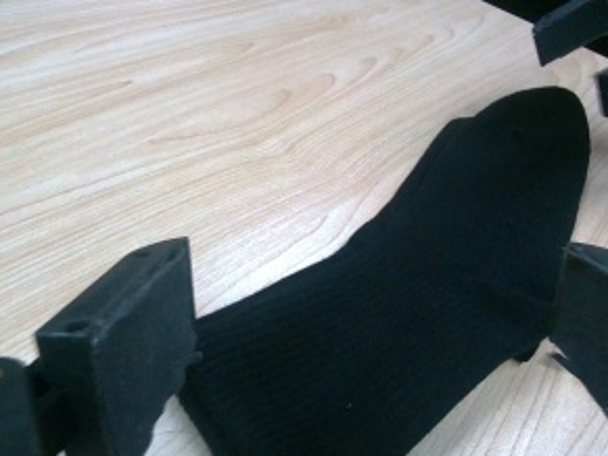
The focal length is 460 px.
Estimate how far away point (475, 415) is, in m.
0.166
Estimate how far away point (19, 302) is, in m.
0.165
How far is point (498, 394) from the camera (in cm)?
17.3
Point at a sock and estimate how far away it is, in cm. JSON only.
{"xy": [345, 356], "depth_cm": 16.3}
